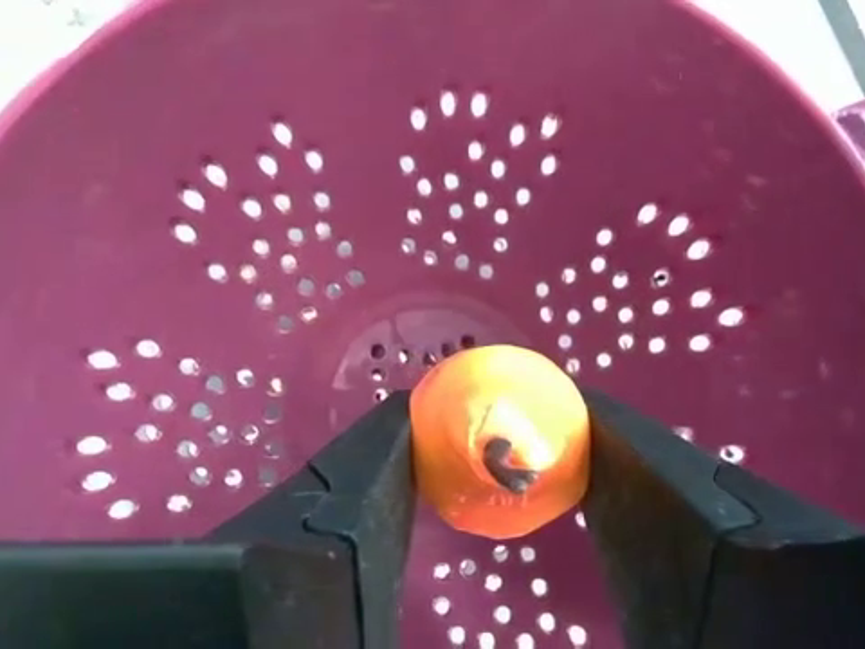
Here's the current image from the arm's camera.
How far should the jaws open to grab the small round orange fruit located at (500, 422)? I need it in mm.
About 26 mm, judging by the image.

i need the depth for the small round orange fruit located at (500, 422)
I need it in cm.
8.3 cm, roughly.

